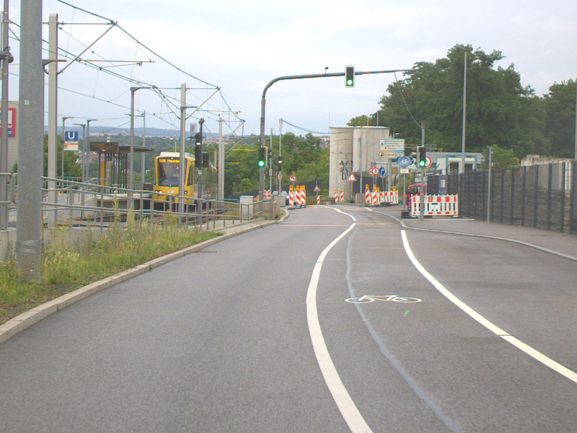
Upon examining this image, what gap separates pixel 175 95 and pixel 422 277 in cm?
5848

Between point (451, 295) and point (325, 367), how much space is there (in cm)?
757

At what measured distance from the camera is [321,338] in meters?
13.7

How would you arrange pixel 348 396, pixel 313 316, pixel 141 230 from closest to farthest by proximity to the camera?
pixel 348 396 → pixel 313 316 → pixel 141 230

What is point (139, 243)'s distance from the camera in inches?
1076

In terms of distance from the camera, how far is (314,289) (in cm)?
2029

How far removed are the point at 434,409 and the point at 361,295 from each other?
9.47m

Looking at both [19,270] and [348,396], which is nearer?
[348,396]

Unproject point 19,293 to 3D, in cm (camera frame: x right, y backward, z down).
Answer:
(-323, -1688, 92)

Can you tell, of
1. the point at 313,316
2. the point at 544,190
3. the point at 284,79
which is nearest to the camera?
the point at 313,316

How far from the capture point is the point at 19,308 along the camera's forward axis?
16.0m

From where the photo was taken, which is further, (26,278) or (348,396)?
(26,278)

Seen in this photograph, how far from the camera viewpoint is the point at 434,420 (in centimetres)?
906

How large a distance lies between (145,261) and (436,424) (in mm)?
16702

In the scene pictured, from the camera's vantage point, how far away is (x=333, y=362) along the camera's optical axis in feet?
39.3

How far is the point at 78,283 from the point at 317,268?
249 inches

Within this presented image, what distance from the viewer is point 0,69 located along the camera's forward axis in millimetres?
22794

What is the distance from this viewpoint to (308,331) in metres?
14.4

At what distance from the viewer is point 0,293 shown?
16592 mm

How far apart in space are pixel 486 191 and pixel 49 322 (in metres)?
47.4

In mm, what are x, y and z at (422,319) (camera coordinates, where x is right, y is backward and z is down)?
(1494, -15605, 1133)

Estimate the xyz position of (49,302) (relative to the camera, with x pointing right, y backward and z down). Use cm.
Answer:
(-284, -1670, 101)

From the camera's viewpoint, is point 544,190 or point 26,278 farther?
point 544,190
